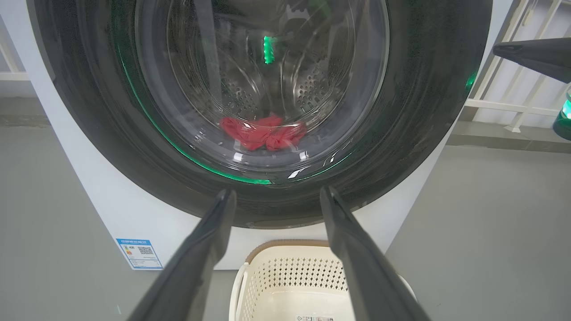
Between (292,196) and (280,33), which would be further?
(292,196)

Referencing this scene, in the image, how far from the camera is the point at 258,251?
1.424ft

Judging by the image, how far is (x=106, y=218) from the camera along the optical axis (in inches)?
15.69

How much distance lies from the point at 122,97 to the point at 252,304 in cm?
42.0

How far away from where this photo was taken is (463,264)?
61.1 cm

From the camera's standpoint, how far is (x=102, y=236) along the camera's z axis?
59.1cm

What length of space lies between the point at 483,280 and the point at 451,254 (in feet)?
0.309

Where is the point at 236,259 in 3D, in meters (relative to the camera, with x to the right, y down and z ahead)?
(-0.114, 0.198, 0.492)

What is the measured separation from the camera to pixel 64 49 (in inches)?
8.26

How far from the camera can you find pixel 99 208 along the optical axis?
38.3 cm

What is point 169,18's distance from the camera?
264 mm

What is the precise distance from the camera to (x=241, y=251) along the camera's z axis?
1.564 ft

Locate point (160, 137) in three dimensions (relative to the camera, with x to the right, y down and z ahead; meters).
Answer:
(-0.174, -0.048, 0.296)

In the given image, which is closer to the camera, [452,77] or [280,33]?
[452,77]

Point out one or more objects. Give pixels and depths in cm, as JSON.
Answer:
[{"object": "white railing", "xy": [513, 105], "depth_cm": 130.4}, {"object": "door", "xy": [88, 112], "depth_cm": 25.0}]

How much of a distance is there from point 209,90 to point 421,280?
668 millimetres

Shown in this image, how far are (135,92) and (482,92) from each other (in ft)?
6.112

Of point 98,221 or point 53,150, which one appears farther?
point 53,150
